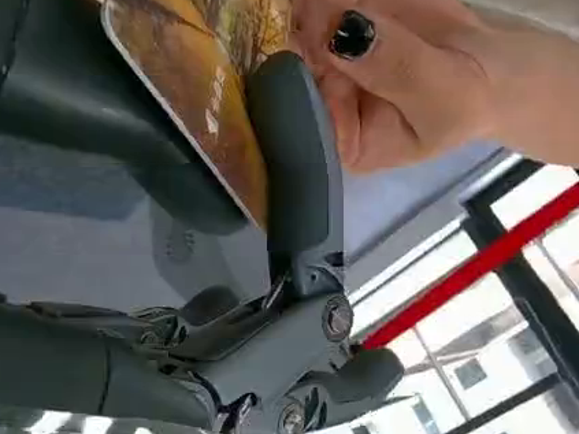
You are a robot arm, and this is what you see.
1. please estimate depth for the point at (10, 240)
In this image, the depth of the point at (10, 240) is roughly 199.0 centimetres.
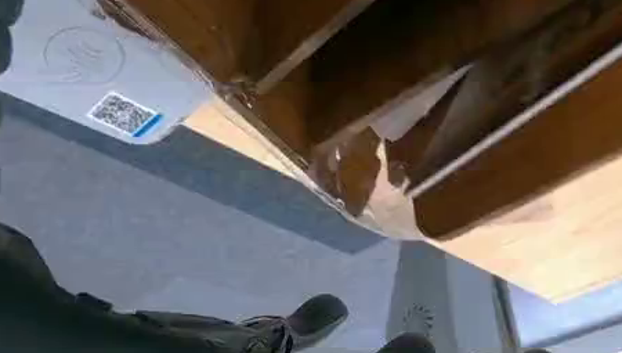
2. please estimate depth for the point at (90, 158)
In this image, the depth of the point at (90, 158) is roughly 166.9 centimetres.
